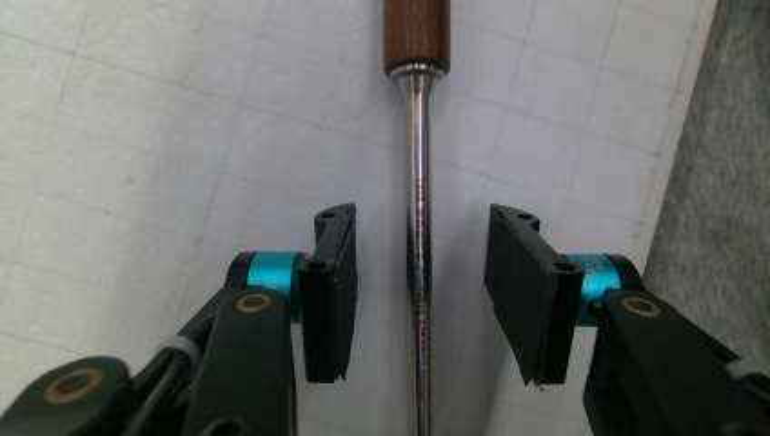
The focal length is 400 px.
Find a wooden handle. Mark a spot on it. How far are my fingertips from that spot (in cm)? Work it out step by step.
Where the fingertips would meet: pixel (418, 244), depth ≈ 11.4 cm
Wooden handle: pixel (405, 37), depth ≈ 9.7 cm
Ahead = object depth - fingertip depth = 9.7 - 11.4 = -1.7 cm
Right of the fingertips ≈ -0.4 cm
Down from the fingertips ≈ -5.2 cm
Total distance = sqrt(ahead^2 + right^2 + down^2) = sqrt((-1.7)^2 + (-0.4)^2 + (-5.2)^2) = 5.5 cm
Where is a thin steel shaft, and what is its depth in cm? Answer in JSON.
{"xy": [414, 77], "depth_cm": 9.6}
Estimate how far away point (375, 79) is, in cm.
11.1
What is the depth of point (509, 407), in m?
0.112
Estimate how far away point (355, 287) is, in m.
0.089
